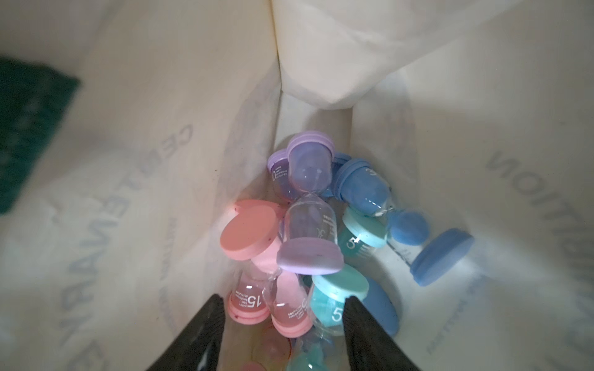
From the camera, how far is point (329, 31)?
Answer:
8.6 cm
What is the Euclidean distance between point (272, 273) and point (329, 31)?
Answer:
15.4 cm
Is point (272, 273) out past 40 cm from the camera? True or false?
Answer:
false
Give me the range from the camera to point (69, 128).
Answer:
4.8 cm
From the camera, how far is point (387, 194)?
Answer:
16.5 cm
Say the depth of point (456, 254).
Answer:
12.5 cm
